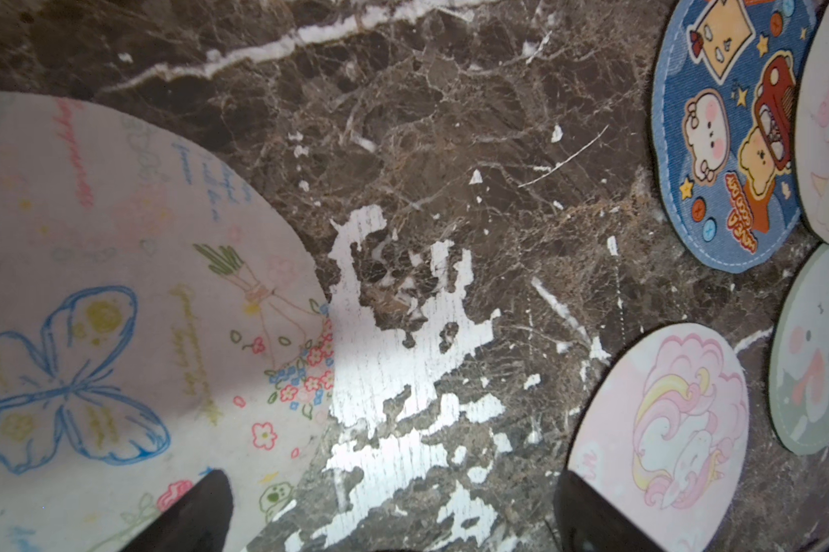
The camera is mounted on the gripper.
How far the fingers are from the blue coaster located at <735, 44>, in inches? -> 12.1 inches
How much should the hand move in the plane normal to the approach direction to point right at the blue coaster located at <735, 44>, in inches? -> right 8.3 inches / up 4.9 inches
